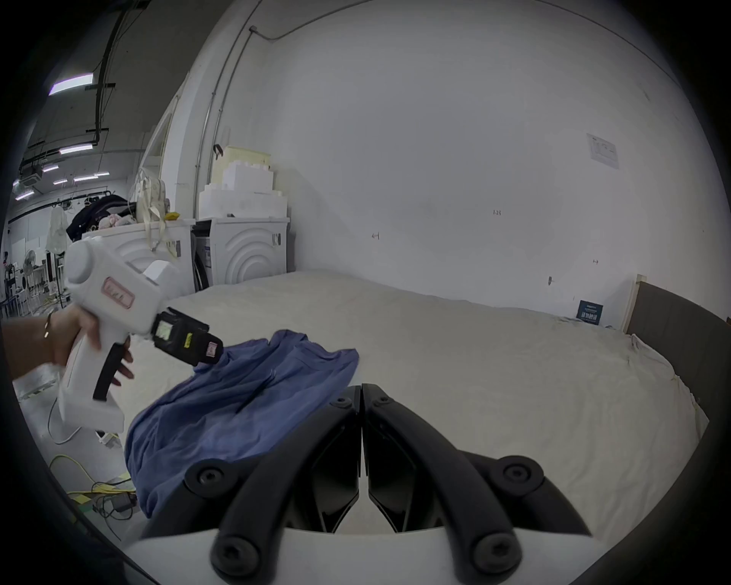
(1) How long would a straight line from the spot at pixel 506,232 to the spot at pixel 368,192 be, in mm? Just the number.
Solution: 786
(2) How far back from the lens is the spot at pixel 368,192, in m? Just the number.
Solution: 1.171
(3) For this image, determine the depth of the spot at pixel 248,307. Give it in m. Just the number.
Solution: 0.672
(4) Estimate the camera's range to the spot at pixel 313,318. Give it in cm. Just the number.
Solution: 65.0
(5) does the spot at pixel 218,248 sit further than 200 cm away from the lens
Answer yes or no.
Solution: No.
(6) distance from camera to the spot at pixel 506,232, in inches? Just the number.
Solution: 35.2
